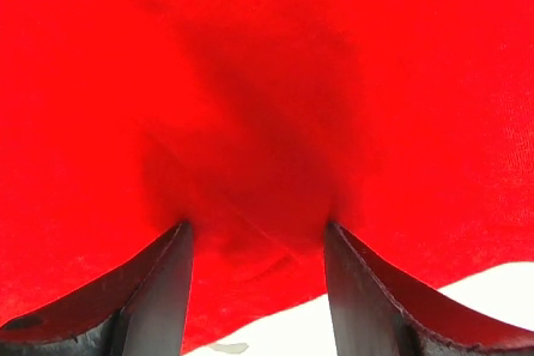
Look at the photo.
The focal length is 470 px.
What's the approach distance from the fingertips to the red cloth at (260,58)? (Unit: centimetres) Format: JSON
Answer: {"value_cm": 1.7}
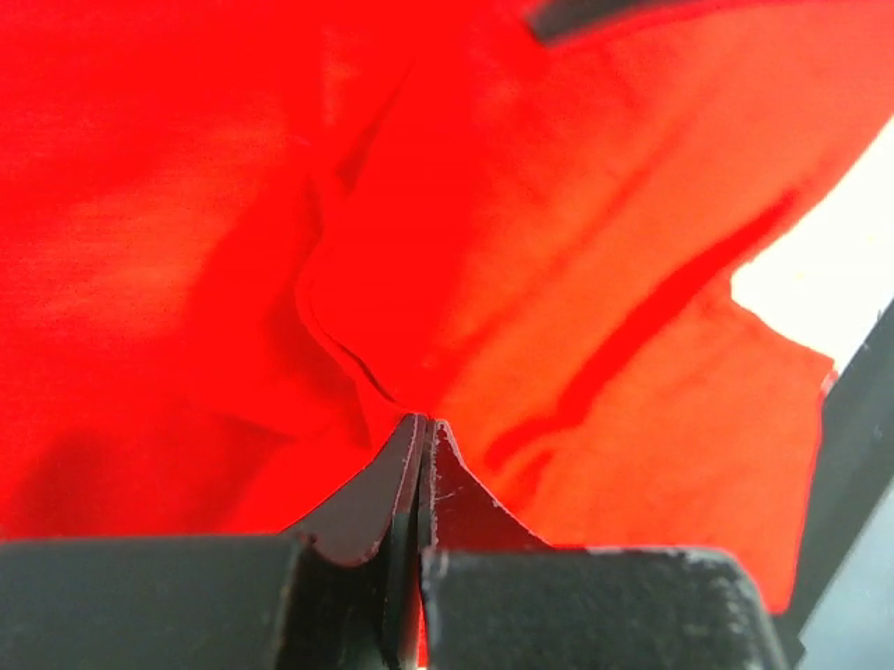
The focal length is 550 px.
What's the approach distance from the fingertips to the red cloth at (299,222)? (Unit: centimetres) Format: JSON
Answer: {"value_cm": 6.8}
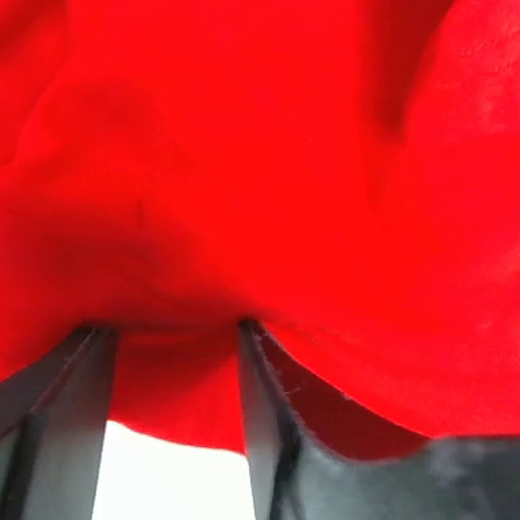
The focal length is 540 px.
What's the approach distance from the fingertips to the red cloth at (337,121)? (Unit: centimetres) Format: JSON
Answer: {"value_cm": 1.7}
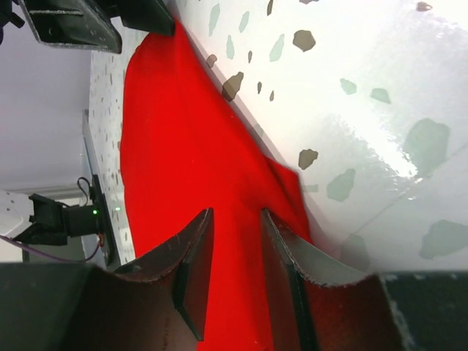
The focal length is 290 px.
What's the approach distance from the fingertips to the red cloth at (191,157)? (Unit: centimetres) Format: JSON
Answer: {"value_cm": 6.7}
